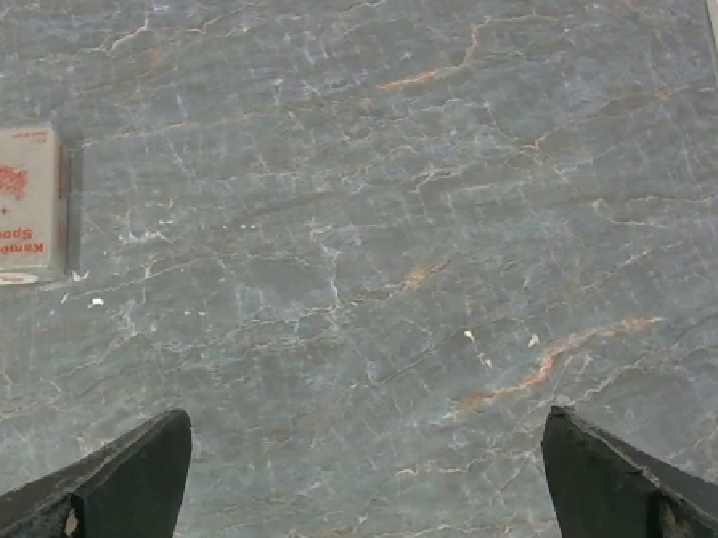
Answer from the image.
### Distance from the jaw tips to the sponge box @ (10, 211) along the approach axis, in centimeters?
27.1

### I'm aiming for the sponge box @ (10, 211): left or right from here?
left

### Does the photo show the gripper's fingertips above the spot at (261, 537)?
yes

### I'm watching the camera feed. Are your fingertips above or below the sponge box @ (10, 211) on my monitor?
below

